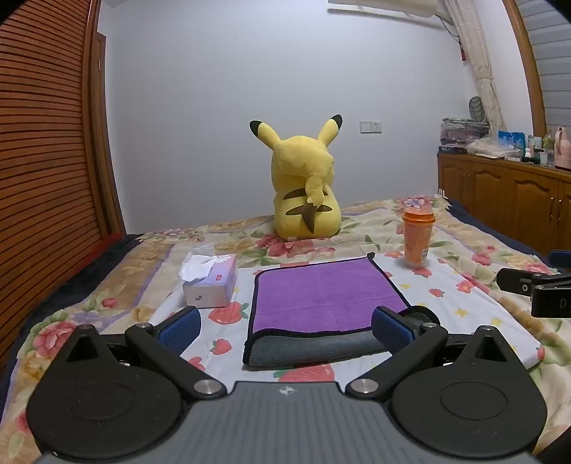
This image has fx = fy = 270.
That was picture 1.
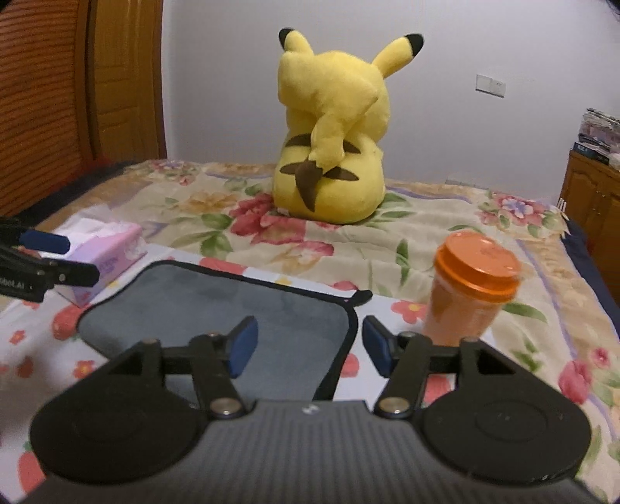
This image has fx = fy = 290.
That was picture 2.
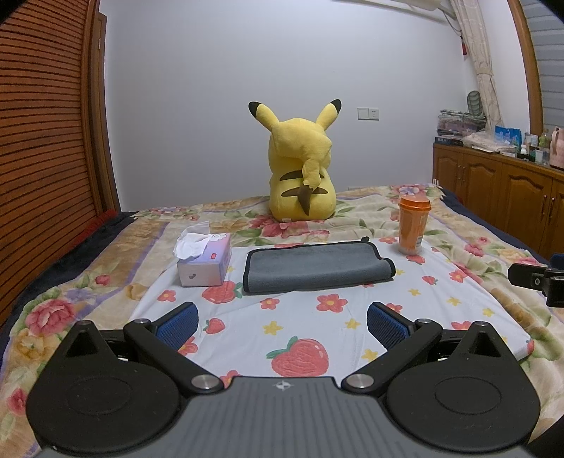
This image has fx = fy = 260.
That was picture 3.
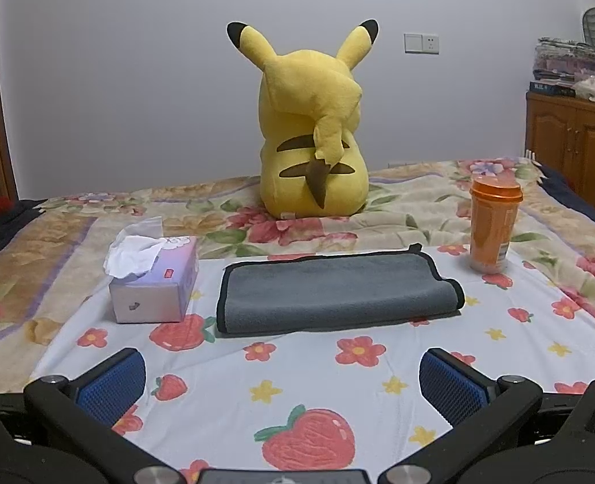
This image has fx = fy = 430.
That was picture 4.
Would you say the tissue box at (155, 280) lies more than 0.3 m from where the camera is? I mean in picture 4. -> yes
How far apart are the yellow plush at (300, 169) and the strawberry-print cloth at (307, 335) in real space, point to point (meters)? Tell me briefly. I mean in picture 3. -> approx 0.61 m
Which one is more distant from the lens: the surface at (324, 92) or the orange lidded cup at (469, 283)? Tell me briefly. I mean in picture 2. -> The surface at (324, 92) sits farther back.
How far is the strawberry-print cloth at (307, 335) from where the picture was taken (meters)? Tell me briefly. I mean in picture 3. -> It's 0.37 m away.
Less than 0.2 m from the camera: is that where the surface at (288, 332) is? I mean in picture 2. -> no
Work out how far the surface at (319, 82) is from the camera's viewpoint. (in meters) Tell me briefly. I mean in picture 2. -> 0.43 m, roughly.
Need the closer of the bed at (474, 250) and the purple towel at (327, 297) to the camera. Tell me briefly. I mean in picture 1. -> The purple towel is nearer.
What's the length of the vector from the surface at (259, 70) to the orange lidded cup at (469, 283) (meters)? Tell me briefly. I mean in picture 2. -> 1.62 m
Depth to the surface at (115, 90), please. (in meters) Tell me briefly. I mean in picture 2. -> Around 1.15 m.
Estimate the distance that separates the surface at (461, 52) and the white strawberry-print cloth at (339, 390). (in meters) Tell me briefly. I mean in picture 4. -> approx 1.87 m
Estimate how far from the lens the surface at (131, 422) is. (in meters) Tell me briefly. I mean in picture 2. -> Its depth is about 0.04 m.
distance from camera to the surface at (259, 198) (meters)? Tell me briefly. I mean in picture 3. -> I'd say 1.13 m.
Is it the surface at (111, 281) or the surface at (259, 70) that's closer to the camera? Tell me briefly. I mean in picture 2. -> The surface at (111, 281) is closest.
